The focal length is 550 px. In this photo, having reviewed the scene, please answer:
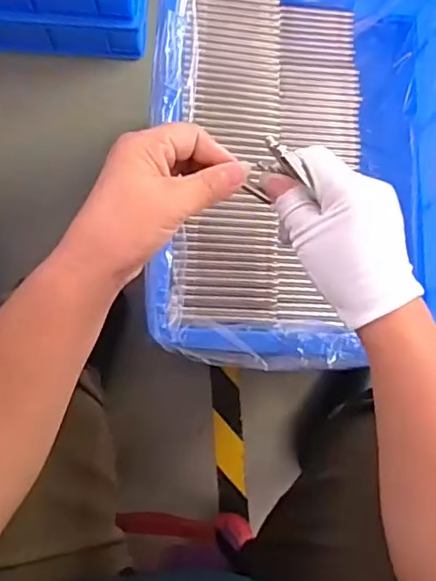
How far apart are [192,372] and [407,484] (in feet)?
1.741

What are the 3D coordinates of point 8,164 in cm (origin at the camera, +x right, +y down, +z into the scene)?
(-33.0, -20.1, 88.7)

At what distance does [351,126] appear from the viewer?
57.9cm

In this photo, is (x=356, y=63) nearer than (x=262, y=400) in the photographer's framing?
Yes

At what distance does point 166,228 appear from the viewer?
33.5cm

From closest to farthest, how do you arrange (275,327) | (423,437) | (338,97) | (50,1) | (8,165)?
(423,437) → (275,327) → (338,97) → (50,1) → (8,165)

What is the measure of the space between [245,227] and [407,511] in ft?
0.863

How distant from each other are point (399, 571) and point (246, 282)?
9.62 inches

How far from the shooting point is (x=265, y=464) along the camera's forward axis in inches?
33.68

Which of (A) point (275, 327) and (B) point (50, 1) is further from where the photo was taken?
(B) point (50, 1)

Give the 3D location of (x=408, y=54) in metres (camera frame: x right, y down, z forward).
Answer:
(0.224, -0.277, 0.609)

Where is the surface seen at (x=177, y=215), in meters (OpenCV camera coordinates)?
(-0.024, -0.046, 0.336)

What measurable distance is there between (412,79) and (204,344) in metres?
0.395

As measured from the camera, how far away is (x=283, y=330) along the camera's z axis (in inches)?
18.69

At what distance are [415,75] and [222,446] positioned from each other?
58.7 cm

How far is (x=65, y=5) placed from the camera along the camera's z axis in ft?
2.613

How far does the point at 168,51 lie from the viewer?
1.577ft

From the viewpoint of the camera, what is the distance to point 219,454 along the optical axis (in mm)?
861

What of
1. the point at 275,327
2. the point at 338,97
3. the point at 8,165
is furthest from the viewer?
the point at 8,165

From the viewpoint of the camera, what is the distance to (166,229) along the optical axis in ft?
1.099

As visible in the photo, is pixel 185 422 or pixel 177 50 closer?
pixel 177 50

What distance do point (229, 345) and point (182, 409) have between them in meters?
0.417

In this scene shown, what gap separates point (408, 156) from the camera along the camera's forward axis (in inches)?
23.39
